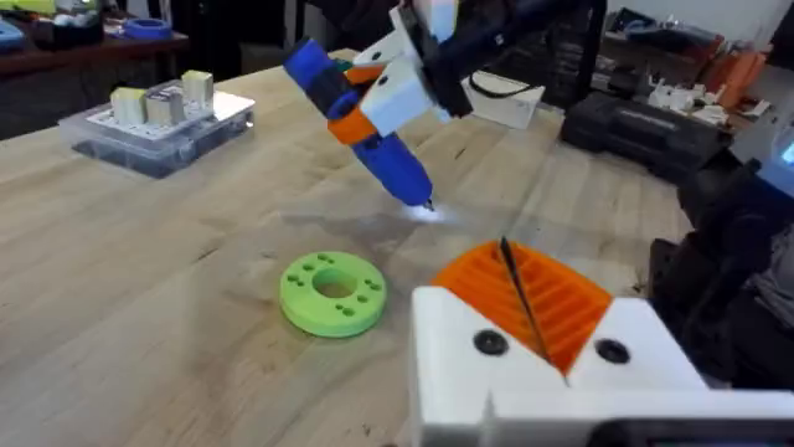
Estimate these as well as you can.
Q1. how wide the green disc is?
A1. 8.3 centimeters

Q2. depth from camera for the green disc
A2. 39.1 centimeters

